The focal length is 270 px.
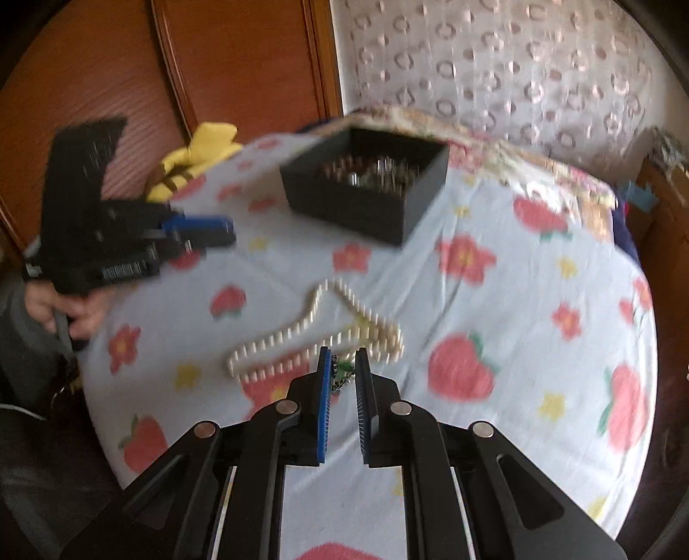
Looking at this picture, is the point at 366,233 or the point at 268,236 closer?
the point at 366,233

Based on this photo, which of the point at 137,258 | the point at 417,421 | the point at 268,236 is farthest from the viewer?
the point at 268,236

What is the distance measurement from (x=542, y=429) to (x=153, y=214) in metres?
0.333

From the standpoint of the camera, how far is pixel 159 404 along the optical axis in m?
0.155

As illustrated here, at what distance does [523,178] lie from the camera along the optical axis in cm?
75.1

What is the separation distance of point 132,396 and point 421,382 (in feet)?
0.753

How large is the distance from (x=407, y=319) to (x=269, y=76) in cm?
113.4

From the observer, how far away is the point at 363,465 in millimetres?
127

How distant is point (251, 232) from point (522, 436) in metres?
0.292

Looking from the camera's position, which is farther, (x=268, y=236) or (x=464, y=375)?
(x=268, y=236)

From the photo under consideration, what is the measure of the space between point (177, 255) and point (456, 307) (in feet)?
0.663

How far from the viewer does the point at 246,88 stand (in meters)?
0.744

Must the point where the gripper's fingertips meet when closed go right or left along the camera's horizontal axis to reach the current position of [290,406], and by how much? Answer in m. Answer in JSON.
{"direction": "left", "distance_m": 0.018}

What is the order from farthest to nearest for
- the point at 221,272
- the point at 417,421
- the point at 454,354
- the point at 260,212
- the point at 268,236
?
the point at 260,212 > the point at 268,236 > the point at 221,272 > the point at 454,354 > the point at 417,421

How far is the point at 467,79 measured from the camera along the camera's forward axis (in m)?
1.240

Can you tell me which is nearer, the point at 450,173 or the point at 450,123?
the point at 450,173

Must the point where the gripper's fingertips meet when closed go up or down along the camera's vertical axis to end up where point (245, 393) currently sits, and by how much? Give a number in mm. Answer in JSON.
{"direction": "down", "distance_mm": 33}

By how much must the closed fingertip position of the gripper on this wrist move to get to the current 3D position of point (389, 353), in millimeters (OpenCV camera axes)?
(29, 4, 38)

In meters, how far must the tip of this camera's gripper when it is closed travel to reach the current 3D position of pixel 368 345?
0.045

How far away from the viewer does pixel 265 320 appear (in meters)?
0.193

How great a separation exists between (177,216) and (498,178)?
948mm

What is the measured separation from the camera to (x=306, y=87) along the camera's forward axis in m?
0.975

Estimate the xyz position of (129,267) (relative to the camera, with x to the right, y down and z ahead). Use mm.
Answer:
(-128, -14, 120)

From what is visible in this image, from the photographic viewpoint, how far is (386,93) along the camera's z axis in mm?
1661

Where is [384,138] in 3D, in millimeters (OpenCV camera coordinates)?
(47, -173, 266)

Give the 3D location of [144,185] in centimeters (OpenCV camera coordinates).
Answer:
(-65.8, -34.5, 64.1)

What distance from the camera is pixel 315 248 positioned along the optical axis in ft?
0.763
